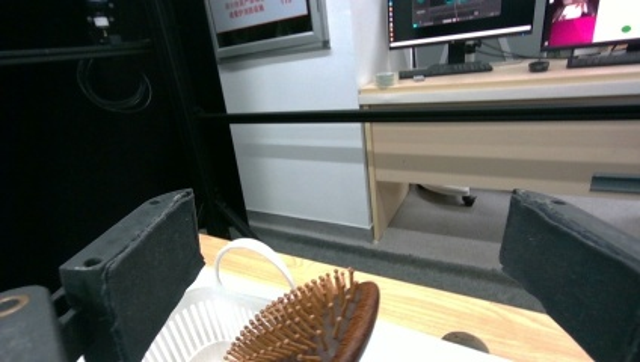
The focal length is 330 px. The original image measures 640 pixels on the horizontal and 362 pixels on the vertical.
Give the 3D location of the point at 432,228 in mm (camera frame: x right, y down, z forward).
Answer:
(568, 239, 1643)

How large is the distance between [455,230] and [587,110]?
3.039 feet

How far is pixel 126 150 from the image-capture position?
4.560 feet

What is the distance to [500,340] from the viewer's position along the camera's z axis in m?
0.35

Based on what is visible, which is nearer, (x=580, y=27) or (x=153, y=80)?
(x=580, y=27)

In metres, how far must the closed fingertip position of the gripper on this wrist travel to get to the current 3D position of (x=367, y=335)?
0.10

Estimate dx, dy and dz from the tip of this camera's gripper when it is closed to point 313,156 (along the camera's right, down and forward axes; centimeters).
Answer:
(-3.7, -12.5, 146.6)

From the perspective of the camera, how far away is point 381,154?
1.44 m

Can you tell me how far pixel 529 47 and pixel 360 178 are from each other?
0.98 meters

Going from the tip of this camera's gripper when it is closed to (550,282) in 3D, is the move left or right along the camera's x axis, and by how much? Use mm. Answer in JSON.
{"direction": "right", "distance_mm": 46}

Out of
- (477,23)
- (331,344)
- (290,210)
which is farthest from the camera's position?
(290,210)

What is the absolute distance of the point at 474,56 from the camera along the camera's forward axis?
5.477ft

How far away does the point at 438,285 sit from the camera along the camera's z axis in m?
1.28

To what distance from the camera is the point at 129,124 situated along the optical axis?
1381 millimetres

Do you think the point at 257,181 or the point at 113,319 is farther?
the point at 257,181

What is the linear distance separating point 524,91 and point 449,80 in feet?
0.97

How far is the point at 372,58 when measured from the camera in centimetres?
144.6

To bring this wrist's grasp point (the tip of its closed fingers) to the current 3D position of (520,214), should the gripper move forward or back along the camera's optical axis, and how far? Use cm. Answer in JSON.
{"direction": "back", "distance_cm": 2.8}

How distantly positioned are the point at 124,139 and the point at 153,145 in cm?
11.9

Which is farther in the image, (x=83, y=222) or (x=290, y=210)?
(x=290, y=210)

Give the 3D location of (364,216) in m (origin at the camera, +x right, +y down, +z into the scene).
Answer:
(0.218, 0.171, 1.577)

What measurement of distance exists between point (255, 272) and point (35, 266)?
1.16 meters

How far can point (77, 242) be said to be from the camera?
1.29 m

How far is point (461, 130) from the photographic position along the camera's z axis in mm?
1234

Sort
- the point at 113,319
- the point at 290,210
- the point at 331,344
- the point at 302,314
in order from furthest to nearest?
the point at 290,210
the point at 302,314
the point at 331,344
the point at 113,319

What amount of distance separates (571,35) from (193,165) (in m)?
1.63

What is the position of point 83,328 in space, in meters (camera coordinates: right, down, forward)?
(-0.044, 0.028, 0.061)
